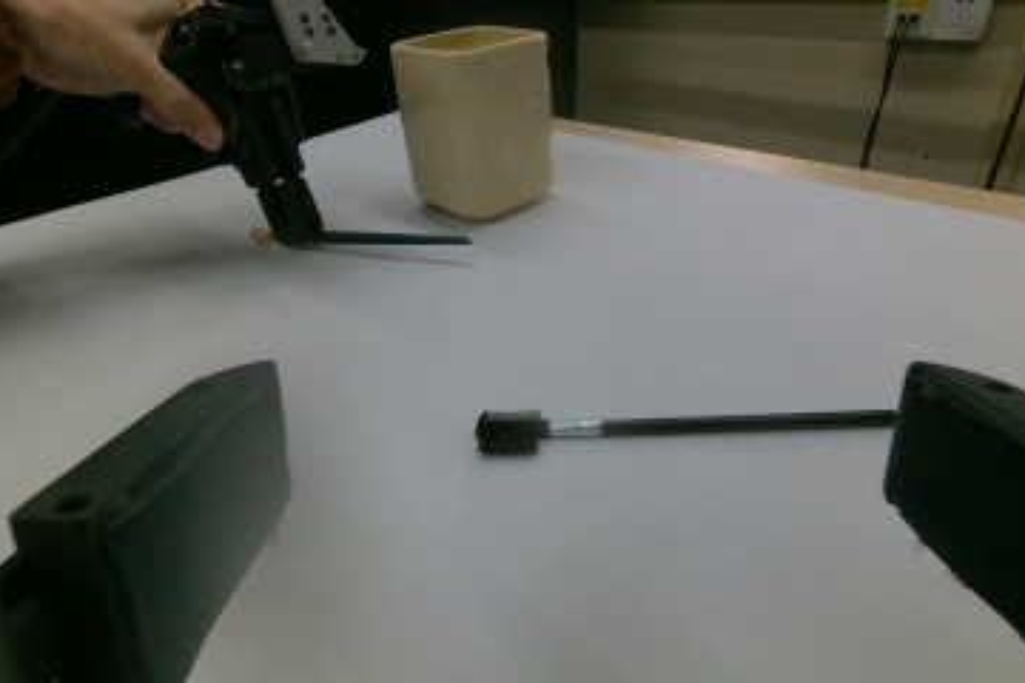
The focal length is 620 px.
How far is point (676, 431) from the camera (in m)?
0.239
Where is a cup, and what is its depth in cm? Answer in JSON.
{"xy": [474, 75], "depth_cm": 36.6}
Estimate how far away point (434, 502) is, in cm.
22.1
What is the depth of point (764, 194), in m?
0.425
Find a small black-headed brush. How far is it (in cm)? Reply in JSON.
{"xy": [511, 433], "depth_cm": 24.1}
